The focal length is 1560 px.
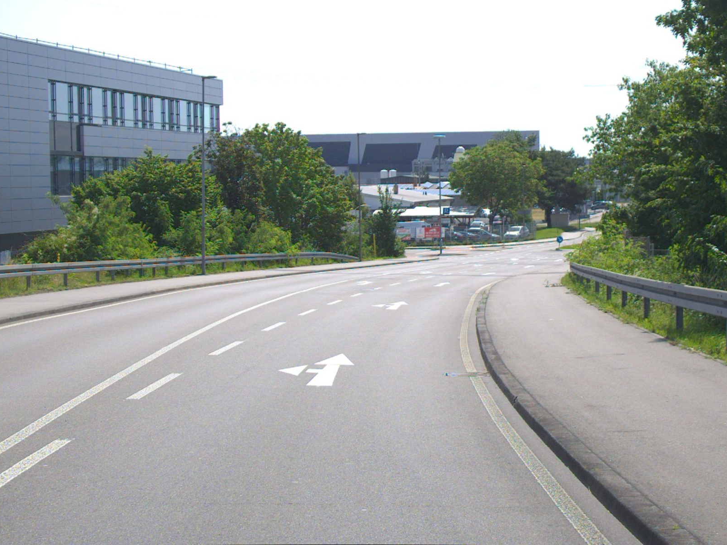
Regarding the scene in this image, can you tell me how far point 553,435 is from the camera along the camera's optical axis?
39.6 feet

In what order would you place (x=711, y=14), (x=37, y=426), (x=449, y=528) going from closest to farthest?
(x=449, y=528)
(x=37, y=426)
(x=711, y=14)

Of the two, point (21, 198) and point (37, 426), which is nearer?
point (37, 426)

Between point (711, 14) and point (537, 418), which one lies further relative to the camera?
point (711, 14)

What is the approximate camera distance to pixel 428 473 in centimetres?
1021

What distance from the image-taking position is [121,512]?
28.5 feet

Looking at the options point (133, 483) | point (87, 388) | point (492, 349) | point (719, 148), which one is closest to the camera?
point (133, 483)

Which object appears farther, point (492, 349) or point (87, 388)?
point (492, 349)

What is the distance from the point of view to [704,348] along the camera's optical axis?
19494 millimetres

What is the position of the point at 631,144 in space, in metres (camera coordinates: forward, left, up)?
(64.34, -11.02, 5.23)

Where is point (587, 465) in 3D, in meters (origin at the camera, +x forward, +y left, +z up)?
(10.09, -1.45, -1.24)

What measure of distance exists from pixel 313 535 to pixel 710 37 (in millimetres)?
21795

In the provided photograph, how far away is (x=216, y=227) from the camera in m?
69.7

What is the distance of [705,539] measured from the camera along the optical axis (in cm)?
753

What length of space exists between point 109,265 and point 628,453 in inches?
1542

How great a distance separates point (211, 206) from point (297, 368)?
53.1 meters

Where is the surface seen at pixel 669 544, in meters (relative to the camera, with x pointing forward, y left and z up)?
(7.50, -1.46, -1.30)

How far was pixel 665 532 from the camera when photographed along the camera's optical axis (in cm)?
774

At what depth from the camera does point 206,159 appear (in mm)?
71456

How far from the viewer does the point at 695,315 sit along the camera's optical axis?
22640 millimetres

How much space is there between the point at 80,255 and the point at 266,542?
45106 mm

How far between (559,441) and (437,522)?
325cm

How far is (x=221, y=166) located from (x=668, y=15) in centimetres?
4664
